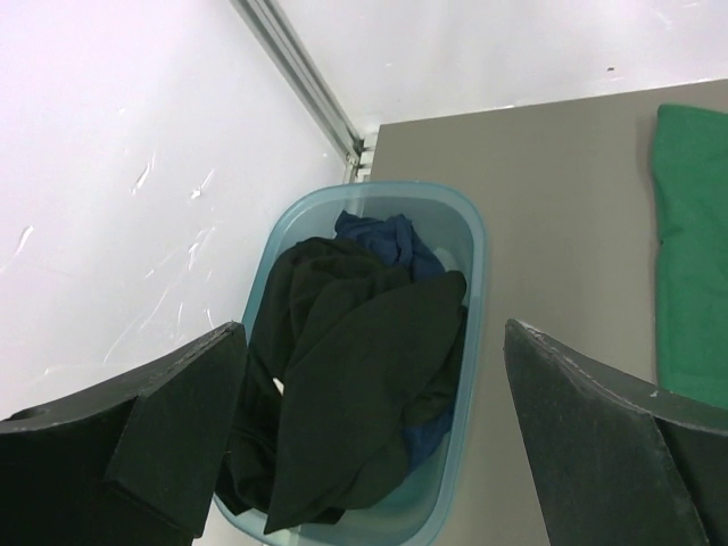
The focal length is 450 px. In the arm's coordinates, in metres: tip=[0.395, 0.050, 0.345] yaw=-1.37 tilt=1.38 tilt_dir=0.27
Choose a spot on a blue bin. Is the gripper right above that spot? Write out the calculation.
Blue bin: pixel (411, 516)
Spot straight below the gripper: (498, 447)
Offset right in the image ≈ -0.083 m
Offset up in the image ≈ -0.058 m
Image right, in the arm's axes = (cos(yaw), sin(yaw)) = (cos(-1.37), sin(-1.37)) = (0.199, -0.980)
Image up, in the arm's axes = (-sin(yaw), cos(yaw)) = (0.980, 0.199)
Move = offset right × image right + offset up × image up = -0.083 × (0.199, -0.980) + (-0.058) × (0.980, 0.199) = (-0.073, 0.070) m
New position = tip + move = (0.395, 0.050) + (-0.073, 0.070) = (0.322, 0.120) m
Distance to move = √((-0.073)² + 0.070²) = 0.101 m
Lined up (within 0.02 m)? 0.101 ≥ 0.02, so no
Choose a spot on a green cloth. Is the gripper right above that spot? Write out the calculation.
Green cloth: pixel (691, 137)
Spot straight below the gripper: (498, 447)
Offset right in the image ≈ 0.225 m
Offset up in the image ≈ 0.268 m
Image right, in the arm's axes = (cos(yaw), sin(yaw)) = (cos(-1.37), sin(-1.37)) = (0.199, -0.980)
Image up, in the arm's axes = (-sin(yaw), cos(yaw)) = (0.980, 0.199)
Move = offset right × image right + offset up × image up = 0.225 × (0.199, -0.980) + 0.268 × (0.980, 0.199) = (0.307, -0.167) m
New position = tip + move = (0.395, 0.050) + (0.307, -0.167) = (0.702, -0.117) m
Distance to move = √(0.307² + (-0.167)²) = 0.349 m
Lined up (within 0.02 m)? 0.349 ≥ 0.02, so no
